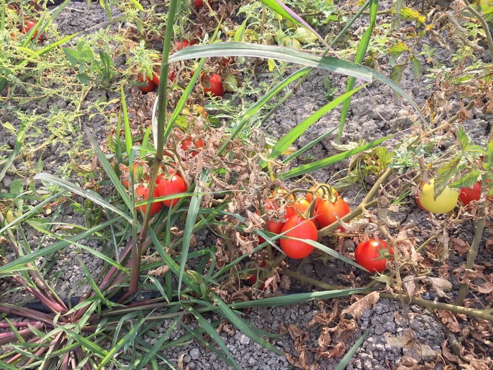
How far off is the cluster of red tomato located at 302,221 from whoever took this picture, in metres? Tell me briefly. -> Maybe 0.819 m.
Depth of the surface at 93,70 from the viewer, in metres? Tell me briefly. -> 1.087 m.
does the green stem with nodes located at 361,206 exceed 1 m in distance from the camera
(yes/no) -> No.
